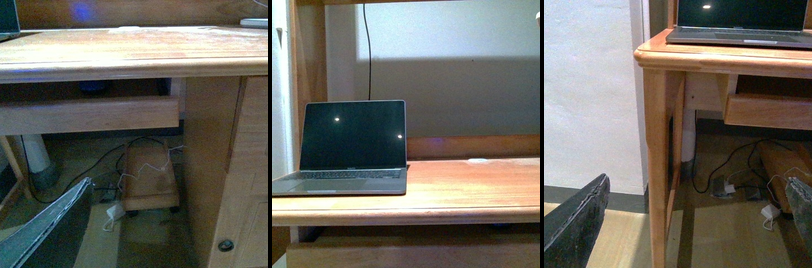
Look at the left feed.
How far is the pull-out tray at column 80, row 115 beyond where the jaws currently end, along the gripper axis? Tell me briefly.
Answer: About 0.230 metres.
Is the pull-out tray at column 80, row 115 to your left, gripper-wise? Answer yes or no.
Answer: Yes
